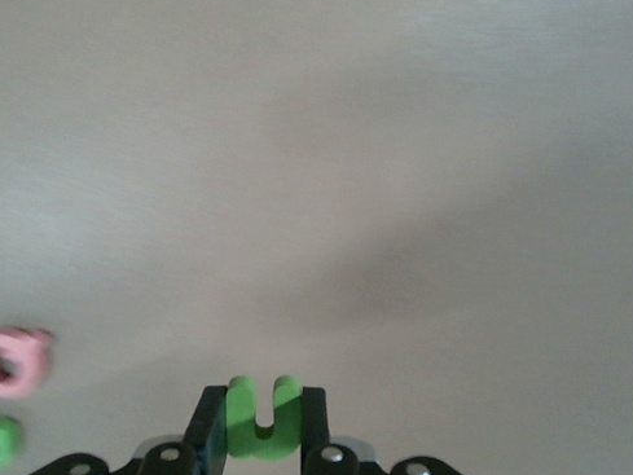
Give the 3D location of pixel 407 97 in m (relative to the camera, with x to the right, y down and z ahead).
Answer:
(0.040, -0.062, 0.225)

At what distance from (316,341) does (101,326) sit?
0.104 meters

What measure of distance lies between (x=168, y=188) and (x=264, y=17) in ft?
0.282

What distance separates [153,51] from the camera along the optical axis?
8.51 inches

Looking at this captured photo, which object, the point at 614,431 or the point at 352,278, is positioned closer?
the point at 352,278

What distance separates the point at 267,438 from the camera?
151mm

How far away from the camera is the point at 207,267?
9.21 inches

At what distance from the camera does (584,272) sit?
0.800 feet

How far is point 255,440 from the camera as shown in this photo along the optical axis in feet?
0.492

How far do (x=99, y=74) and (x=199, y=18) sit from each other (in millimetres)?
51

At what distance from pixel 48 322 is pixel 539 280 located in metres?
0.237

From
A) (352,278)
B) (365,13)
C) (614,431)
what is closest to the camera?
(365,13)

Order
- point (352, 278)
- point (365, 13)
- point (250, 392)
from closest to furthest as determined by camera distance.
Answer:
point (250, 392) < point (365, 13) < point (352, 278)

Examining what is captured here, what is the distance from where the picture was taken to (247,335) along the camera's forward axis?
0.241 meters

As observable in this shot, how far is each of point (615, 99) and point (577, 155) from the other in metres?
0.029

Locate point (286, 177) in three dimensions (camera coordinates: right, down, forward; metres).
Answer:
(-0.014, -0.027, 0.229)

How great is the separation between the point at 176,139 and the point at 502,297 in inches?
6.69

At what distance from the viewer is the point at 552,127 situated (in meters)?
0.231

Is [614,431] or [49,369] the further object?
[614,431]

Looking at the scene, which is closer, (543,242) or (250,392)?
(250,392)

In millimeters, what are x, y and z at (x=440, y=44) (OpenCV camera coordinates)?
(54, -84, 222)

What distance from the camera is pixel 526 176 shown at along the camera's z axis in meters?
0.234

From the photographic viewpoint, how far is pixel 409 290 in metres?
0.241
